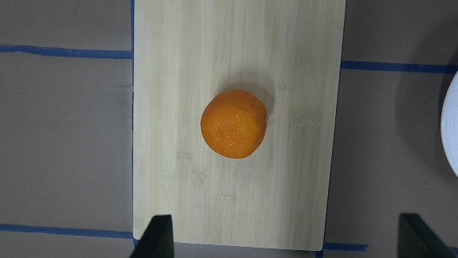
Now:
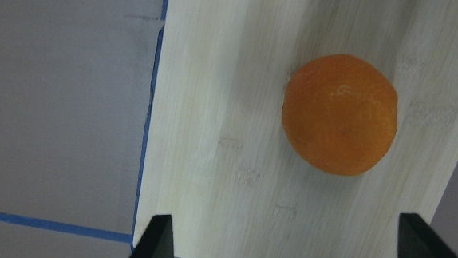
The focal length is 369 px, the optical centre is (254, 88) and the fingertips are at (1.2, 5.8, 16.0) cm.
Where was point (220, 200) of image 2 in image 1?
[184, 195]
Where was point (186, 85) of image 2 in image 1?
[151, 122]
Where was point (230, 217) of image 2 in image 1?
[192, 207]
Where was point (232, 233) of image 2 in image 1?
[196, 219]
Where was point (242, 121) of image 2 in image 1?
[188, 140]
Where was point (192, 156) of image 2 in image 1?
[162, 168]
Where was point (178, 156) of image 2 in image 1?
[153, 169]
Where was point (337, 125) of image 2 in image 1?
[224, 129]
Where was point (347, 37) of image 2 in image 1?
[240, 79]
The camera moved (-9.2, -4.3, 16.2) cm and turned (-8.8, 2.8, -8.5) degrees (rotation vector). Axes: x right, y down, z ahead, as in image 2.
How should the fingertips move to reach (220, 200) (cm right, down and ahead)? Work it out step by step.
Same point in image 1: (184, 195)
Lens distortion: small
With the camera's turn undone = (184, 195) rotated by (8.8, -2.8, 8.5) degrees = (157, 124)
Parallax in y = 124 - 200 = -76 px
Pixels from centre = 124 - 88 = 36 px
Depth = (focal length * move down - pixels from centre * move ahead) / parallax = (369 * (-4.3) - 36 * 16.2) / (-76) = (-1586.7 - 583.2) / (-76) = -2169.9 / (-76) = 28.6 cm
Right of the camera = (x - centre x) * depth / focal length = (220 - 254) * 28.6 / 369 = -2.6 cm
Down from the camera = (y - centre y) * depth / focal length = (200 - 88) * 28.6 / 369 = 8.7 cm
From the fingertips = (right, down, depth) - fingertips = (-2.6, 8.7, 28.6) - (1.2, 5.8, 16.0) = (-3.8, 2.9, 12.6) cm
Would closing now pinch that exact spot? no
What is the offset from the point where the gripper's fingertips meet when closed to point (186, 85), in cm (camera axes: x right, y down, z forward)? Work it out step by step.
Same point in image 1: (151, 122)
Lens distortion: small
With the camera's turn undone = (151, 122) rotated by (8.8, -2.8, 8.5) degrees = (131, 48)
Parallax in x = 131 - 186 = -55 px
Pixels from centre = 131 - 254 = -123 px
Depth = (focal length * move right - pixels from centre * move ahead) / parallax = (369 * (-9.2) - (-123) * 16.2) / (-55) = (-3394.8 - (-1992.6)) / (-55) = -1402.2 / (-55) = 25.5 cm
Right of the camera = (x - centre x) * depth / focal length = (186 - 254) * 25.5 / 369 = -4.7 cm
Down from the camera = (y - centre y) * depth / focal length = (85 - 88) * 25.5 / 369 = -0.2 cm
From the fingertips = (right, down, depth) - fingertips = (-4.7, -0.2, 25.5) - (1.2, 5.8, 16.0) = (-5.9, -6.0, 9.5) cm
Would closing now pinch that exact spot? no
